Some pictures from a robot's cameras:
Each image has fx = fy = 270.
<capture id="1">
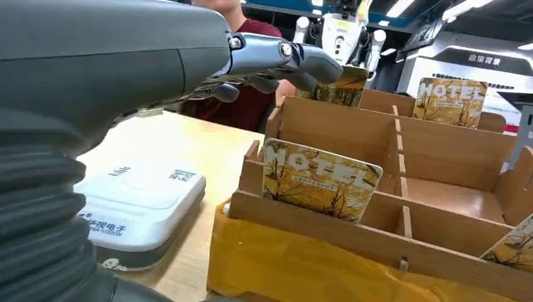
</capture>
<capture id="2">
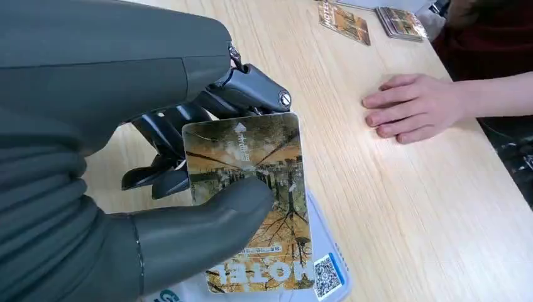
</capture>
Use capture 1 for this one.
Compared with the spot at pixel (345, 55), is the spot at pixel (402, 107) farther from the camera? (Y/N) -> N
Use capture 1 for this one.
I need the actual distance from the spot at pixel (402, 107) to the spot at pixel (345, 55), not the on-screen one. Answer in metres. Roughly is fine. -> about 1.6 m
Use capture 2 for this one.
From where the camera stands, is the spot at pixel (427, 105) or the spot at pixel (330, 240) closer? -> the spot at pixel (330, 240)
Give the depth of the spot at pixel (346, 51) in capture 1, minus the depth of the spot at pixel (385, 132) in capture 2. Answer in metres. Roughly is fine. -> 1.4 m
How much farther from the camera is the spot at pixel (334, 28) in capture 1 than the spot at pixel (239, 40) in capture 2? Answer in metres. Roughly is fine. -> 1.5 m
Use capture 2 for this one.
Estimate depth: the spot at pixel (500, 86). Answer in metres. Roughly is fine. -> about 0.3 m
